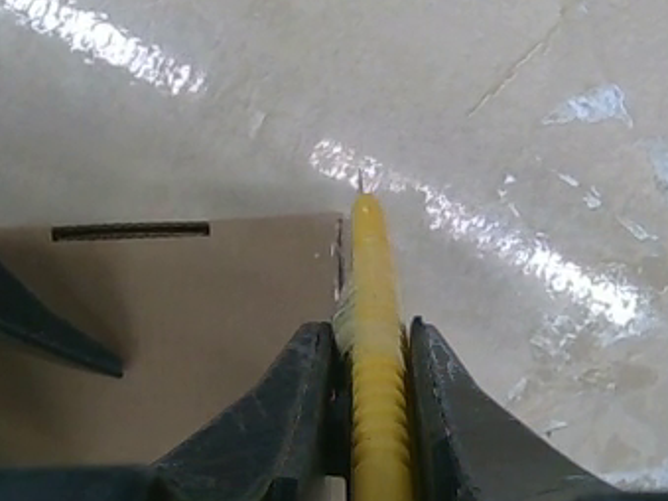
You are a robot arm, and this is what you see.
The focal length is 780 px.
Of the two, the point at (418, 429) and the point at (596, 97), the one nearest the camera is the point at (418, 429).
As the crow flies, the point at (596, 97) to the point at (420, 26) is 2.6 inches.
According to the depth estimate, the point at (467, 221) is 10.7 inches from the camera.
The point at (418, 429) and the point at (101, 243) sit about 6.5 inches from each other.
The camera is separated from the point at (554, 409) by 10.7 inches.
